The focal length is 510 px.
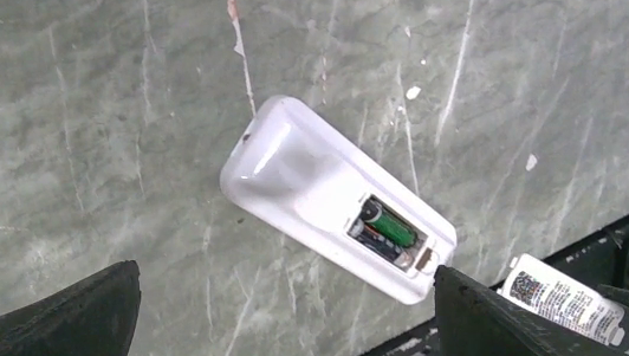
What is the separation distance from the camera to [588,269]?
37.1cm

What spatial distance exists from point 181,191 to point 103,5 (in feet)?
0.238

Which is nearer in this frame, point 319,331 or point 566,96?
point 319,331

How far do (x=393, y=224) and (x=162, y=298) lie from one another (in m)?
0.108

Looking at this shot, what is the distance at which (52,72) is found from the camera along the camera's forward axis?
0.174 meters

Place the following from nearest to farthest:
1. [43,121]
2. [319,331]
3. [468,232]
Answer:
[43,121] < [319,331] < [468,232]

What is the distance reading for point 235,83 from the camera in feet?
0.681

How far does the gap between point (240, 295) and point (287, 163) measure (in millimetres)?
68

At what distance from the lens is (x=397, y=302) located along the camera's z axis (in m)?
0.282

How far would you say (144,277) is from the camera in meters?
0.205

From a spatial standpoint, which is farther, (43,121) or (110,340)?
(43,121)

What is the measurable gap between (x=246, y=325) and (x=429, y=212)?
106 millimetres

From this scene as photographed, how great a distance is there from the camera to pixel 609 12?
0.318 meters

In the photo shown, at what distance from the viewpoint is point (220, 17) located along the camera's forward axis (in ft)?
0.652

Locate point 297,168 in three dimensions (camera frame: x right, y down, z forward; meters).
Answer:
(-0.007, -0.003, 0.206)

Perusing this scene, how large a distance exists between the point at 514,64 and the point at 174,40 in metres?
0.187

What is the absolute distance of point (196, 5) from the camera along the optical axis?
0.193m

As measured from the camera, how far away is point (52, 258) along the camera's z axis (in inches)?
7.31

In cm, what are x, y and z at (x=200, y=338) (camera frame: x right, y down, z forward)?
(-5.1, 7.2, 22.4)

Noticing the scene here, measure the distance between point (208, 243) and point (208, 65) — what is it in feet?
0.239

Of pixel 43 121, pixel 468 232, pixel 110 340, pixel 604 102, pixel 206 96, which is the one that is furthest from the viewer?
pixel 604 102

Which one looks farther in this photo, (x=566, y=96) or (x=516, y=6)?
(x=566, y=96)

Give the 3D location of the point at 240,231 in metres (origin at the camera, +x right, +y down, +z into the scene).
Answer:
(-0.032, 0.024, 0.222)
